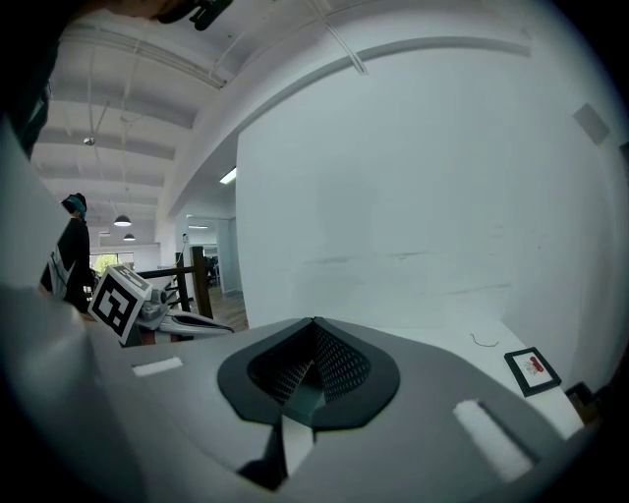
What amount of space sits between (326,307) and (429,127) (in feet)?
2.770

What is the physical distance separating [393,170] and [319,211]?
0.333 m

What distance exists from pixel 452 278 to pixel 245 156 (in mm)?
1301

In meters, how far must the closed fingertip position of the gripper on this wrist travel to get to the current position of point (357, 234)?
0.485

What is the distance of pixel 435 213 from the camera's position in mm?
411

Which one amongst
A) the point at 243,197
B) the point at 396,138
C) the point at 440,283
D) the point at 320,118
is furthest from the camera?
the point at 243,197

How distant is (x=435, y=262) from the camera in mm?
418

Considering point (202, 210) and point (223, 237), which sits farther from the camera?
point (223, 237)

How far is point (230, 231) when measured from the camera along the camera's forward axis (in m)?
3.970

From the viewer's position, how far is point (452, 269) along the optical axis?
1.275 feet

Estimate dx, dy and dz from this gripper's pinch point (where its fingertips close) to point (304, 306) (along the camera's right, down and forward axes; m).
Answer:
(-0.049, 0.232, 0.579)

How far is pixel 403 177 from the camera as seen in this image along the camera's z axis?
455mm

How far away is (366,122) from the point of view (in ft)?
1.629

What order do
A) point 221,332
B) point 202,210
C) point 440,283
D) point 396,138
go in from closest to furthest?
point 221,332 → point 440,283 → point 396,138 → point 202,210

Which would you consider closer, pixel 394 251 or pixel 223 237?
pixel 394 251

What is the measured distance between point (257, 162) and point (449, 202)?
0.989 m

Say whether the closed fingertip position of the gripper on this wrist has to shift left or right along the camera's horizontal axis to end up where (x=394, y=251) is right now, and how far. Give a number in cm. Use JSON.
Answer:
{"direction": "right", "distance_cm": 28.5}

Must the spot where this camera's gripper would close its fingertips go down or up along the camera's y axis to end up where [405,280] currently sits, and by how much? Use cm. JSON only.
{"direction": "down", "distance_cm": 6.5}

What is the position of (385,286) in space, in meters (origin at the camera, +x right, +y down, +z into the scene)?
(0.255, 0.144, 0.504)

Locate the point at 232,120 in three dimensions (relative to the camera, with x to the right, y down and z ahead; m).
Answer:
(-0.692, -1.053, 0.909)

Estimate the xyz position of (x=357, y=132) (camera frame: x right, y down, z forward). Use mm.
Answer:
(173, -482, 519)

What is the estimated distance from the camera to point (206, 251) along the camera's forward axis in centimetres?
379.5

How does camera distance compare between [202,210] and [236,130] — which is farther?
[202,210]

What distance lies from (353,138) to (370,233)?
0.408 m

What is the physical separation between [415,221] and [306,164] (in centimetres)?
52.8

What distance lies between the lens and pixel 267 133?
77.4 centimetres

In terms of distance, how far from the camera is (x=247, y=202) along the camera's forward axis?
0.870 meters
